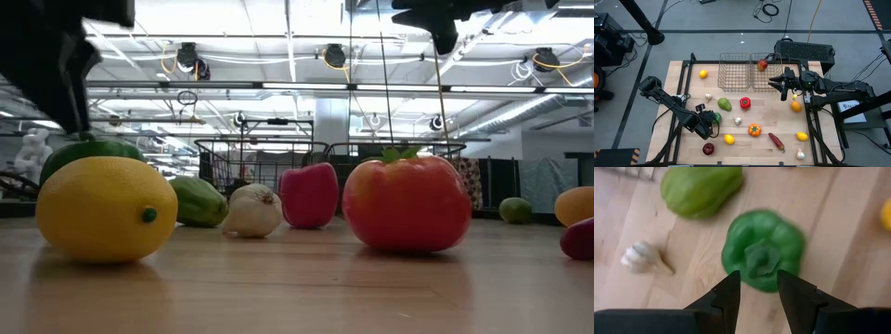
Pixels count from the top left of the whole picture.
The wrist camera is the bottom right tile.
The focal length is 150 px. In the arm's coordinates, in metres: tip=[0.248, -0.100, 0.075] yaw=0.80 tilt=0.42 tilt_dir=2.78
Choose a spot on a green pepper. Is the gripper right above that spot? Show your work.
Green pepper: pixel (762, 249)
Where the gripper would land: (759, 275)
Error right in the picture ≈ 0.003 m
Error up in the picture ≈ 0.021 m
Picture right, in the arm's axes = (cos(yaw), sin(yaw)) = (cos(0.80), sin(0.80)) = (0.697, 0.717)
Picture up, in the arm's axes = (-sin(yaw), cos(yaw)) = (-0.717, 0.697)
Move = error right · picture right + error up · picture up = 0.003 · (0.697, 0.717) + 0.021 · (-0.717, 0.697) = (-0.013, 0.017) m
Target = tip + move = (0.248, -0.100) + (-0.013, 0.017) = (0.235, -0.083) m
Distance to move = √((-0.013)² + 0.017²) = 0.021 m
Lined up (within 0.02 m)? 0.021 ≥ 0.02, so no
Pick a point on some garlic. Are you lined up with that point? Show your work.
Garlic: pixel (641, 257)
Where the gripper would land: (759, 275)
Error right in the picture ≈ -0.155 m
Error up in the picture ≈ 0.015 m
Picture right, in the arm's axes = (cos(yaw), sin(yaw)) = (cos(0.80), sin(0.80)) = (0.697, 0.717)
Picture up, in the arm's axes = (-sin(yaw), cos(yaw)) = (-0.717, 0.697)
Move = error right · picture right + error up · picture up = -0.155 · (0.697, 0.717) + 0.015 · (-0.717, 0.697) = (-0.119, -0.101) m
Target = tip + move = (0.248, -0.100) + (-0.119, -0.101) = (0.129, -0.201) m
Distance to move = √((-0.119)² + (-0.101)²) = 0.156 m
Lined up (within 0.02 m)? 0.156 ≥ 0.02, so no
